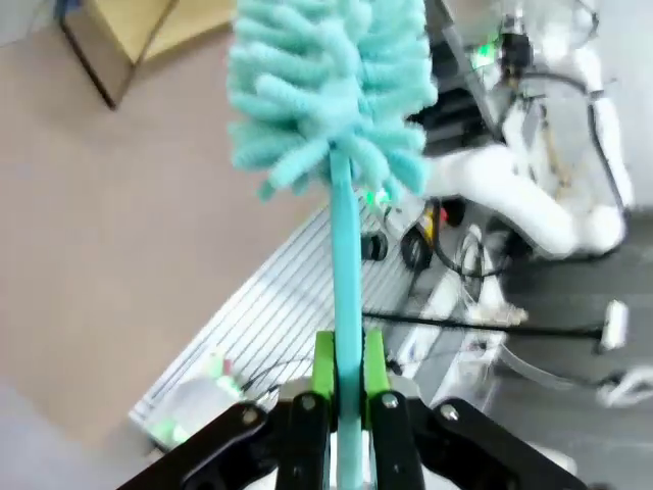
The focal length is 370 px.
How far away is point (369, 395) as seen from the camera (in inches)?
4.20

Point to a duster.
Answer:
[327, 92]

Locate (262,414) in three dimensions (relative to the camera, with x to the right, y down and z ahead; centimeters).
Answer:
(-1.9, 4.7, 9.8)

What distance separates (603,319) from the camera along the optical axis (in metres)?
2.384

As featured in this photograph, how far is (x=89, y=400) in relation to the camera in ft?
1.518

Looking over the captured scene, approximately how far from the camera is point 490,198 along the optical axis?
82.2cm

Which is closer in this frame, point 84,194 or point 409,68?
point 409,68

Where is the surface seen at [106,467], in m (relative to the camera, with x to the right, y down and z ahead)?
(-0.943, 0.925, 1.189)

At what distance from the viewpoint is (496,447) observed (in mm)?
80

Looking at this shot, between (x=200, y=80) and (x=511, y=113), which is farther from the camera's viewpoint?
(x=511, y=113)

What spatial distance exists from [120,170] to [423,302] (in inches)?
37.48

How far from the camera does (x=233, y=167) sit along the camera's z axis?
0.646 meters

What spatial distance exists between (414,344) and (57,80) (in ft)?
3.576

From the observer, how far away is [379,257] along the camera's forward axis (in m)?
0.989

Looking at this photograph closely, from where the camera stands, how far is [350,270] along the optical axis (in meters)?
0.121

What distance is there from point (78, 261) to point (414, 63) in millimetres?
540

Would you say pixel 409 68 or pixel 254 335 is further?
pixel 254 335

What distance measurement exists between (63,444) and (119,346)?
112.5 cm
